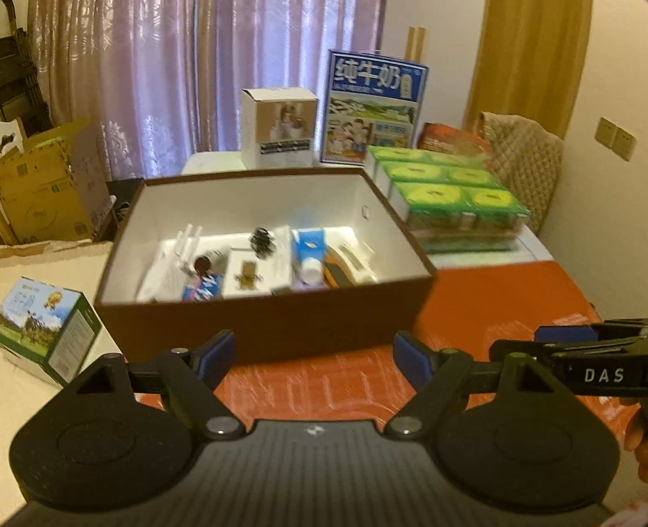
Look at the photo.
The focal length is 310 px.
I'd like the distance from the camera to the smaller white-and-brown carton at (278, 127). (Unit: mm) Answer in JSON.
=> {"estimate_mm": 577}
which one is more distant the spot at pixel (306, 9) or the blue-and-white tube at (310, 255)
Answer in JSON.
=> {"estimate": "spot at pixel (306, 9)"}
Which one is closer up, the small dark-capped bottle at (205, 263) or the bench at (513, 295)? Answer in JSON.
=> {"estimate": "small dark-capped bottle"}
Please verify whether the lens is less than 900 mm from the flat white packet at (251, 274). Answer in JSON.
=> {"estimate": true}
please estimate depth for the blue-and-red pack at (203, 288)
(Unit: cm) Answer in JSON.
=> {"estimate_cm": 37.1}
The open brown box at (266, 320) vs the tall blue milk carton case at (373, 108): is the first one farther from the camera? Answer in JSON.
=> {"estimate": false}
